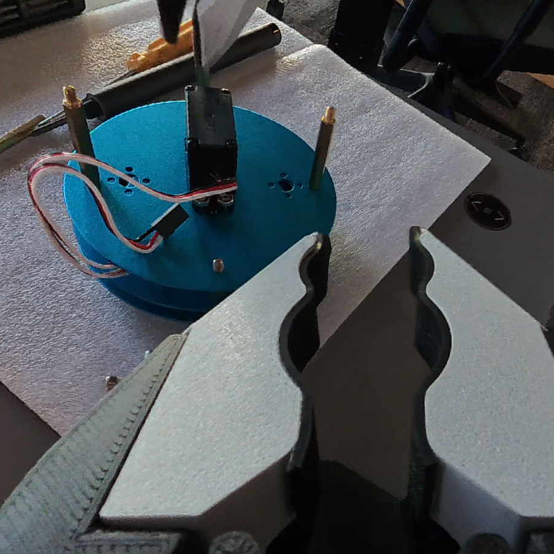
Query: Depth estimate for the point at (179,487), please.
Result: 7.1 centimetres
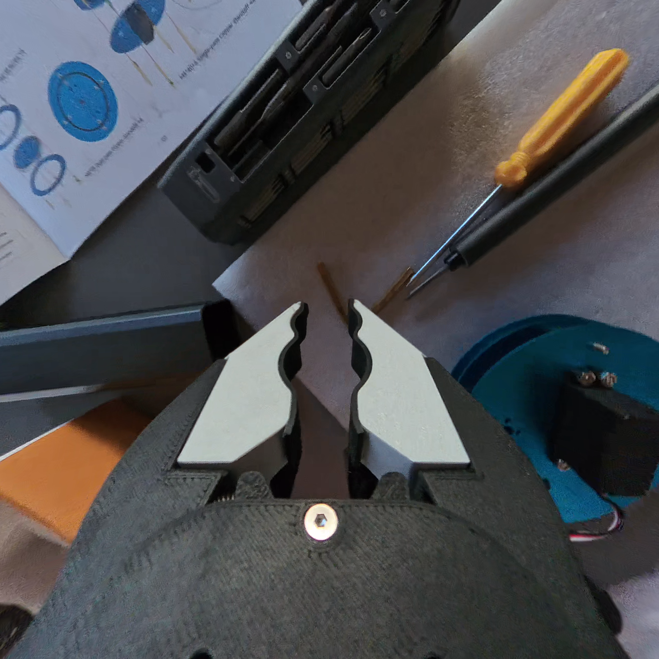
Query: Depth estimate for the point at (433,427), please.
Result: 7.2 centimetres
